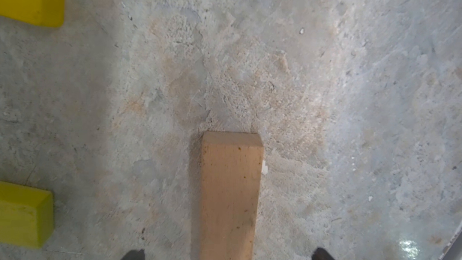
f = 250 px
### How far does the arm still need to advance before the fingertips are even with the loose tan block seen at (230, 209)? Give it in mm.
Close to 31 mm.

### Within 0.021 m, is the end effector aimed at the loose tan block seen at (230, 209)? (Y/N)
Y.

